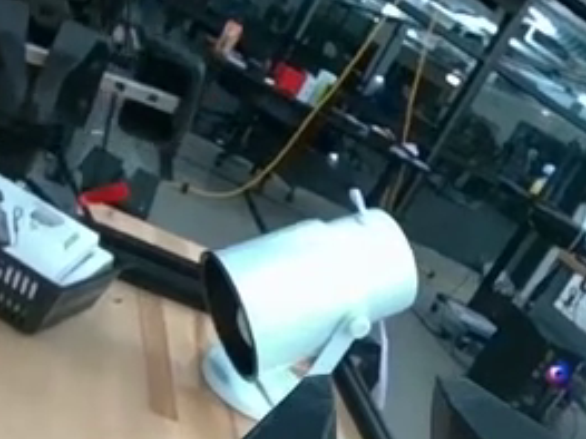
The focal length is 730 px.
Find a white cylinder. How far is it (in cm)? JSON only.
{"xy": [324, 272], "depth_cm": 55.2}
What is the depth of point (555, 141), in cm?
449.3
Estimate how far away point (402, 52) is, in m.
4.160
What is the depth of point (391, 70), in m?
4.184
